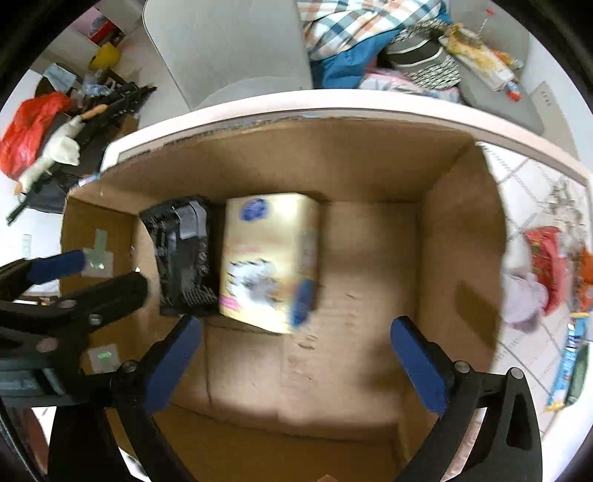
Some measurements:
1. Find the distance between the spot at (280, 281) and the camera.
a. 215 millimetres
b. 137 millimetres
b
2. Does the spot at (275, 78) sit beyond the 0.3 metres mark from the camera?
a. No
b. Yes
b
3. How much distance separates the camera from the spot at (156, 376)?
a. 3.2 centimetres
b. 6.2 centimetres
b
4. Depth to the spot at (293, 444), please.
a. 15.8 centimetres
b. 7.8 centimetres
a
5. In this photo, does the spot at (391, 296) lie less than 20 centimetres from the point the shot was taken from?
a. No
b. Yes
b
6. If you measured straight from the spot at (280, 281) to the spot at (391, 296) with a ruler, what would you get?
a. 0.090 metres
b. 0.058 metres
a
